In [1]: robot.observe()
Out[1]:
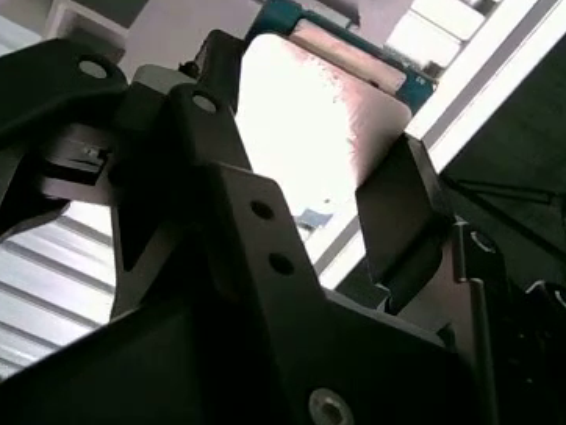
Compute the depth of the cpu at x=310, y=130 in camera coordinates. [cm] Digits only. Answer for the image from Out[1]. 15.2
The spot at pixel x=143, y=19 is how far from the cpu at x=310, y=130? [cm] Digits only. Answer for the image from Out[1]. 17.4
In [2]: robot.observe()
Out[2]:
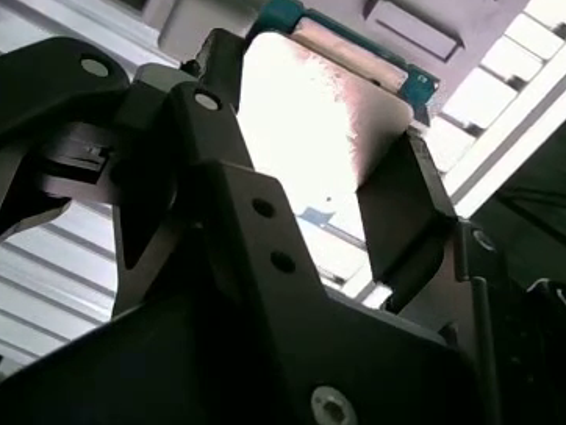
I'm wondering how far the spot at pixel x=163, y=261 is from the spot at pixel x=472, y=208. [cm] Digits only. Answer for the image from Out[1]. 133.4
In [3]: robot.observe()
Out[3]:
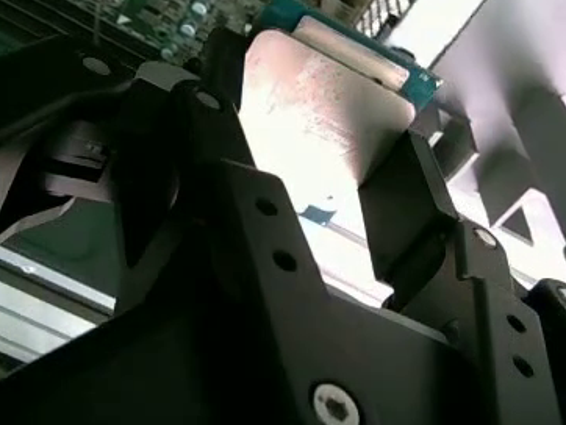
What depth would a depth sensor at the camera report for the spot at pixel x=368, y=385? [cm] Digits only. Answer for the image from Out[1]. 7.3
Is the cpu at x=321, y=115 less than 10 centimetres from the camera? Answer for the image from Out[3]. Nope.
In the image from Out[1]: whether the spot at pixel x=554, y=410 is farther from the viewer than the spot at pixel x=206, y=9 Nope.
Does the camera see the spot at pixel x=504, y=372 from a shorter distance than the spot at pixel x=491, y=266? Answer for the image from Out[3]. Yep.
